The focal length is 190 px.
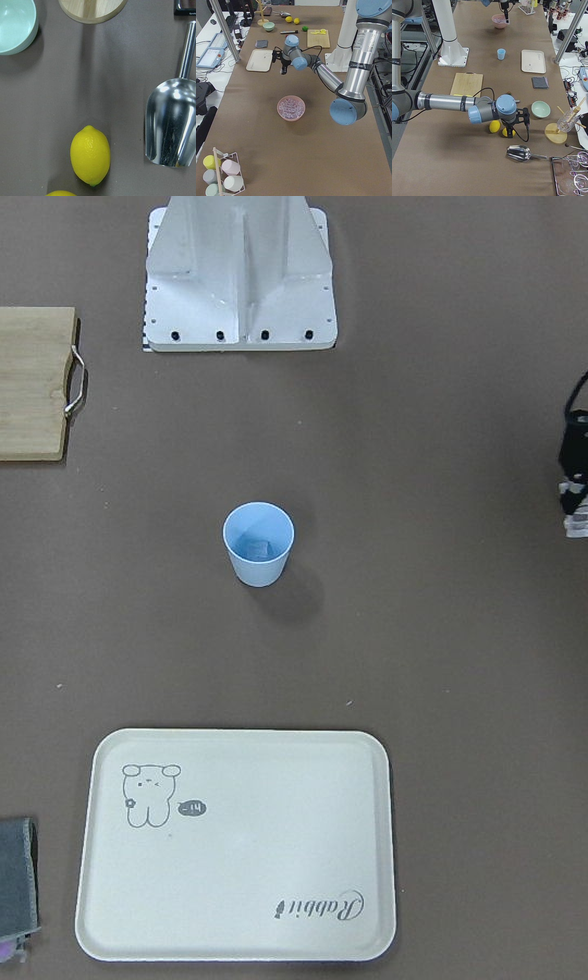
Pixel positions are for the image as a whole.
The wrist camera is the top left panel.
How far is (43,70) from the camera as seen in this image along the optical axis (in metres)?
0.375

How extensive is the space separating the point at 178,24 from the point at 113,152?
270 millimetres

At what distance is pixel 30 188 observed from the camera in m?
0.342

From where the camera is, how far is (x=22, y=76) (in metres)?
0.377

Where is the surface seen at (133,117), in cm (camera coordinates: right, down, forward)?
(6.4, 3.5, 34.5)

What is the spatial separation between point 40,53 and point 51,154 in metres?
0.201

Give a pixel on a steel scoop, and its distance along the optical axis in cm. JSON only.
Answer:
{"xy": [177, 122], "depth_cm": 31.2}

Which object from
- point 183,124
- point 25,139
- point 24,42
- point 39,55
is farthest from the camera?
point 39,55

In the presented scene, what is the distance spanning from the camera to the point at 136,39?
0.367 meters

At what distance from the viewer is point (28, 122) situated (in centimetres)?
36.1

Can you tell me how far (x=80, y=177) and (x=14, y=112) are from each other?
18.4 cm

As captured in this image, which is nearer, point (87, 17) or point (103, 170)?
point (103, 170)

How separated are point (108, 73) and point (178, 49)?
0.136 metres

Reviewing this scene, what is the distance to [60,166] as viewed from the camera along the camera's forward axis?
34.4 centimetres

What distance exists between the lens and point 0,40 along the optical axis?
38.4 cm

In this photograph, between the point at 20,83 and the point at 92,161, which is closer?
the point at 92,161

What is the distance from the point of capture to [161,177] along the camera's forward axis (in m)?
0.326

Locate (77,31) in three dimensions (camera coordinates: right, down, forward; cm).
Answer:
(-4.1, -13.4, 38.1)
